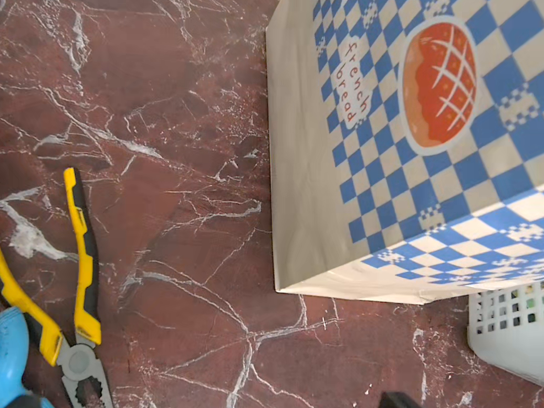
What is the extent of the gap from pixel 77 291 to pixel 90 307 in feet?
0.046

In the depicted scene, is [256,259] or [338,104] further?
[256,259]

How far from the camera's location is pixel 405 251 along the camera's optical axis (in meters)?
0.195

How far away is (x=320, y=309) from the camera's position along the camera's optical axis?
1.031 feet

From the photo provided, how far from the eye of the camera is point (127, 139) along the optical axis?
0.291 meters

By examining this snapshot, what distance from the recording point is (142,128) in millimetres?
301

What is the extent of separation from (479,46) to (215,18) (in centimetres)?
30.2

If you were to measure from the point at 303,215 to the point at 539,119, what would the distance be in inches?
5.97

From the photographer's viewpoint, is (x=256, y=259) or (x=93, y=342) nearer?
(x=93, y=342)

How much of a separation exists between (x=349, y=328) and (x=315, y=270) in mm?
96

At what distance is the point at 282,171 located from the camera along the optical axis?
31.1 cm

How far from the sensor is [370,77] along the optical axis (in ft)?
0.695

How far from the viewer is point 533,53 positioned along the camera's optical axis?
0.138 metres

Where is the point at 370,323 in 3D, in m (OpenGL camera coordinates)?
(0.083, -0.099, -0.330)

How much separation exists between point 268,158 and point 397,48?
17.2 centimetres

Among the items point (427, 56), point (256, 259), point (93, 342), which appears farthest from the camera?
point (256, 259)

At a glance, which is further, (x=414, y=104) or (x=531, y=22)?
(x=414, y=104)

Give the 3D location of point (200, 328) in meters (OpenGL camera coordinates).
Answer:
(-0.056, -0.089, -0.264)

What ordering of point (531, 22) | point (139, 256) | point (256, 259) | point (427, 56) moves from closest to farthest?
1. point (531, 22)
2. point (427, 56)
3. point (139, 256)
4. point (256, 259)

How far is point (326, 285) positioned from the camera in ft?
0.904

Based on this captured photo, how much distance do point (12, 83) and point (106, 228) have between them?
14.3cm

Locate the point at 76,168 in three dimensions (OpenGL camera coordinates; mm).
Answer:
(-158, 27, -263)

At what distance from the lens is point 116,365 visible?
229mm
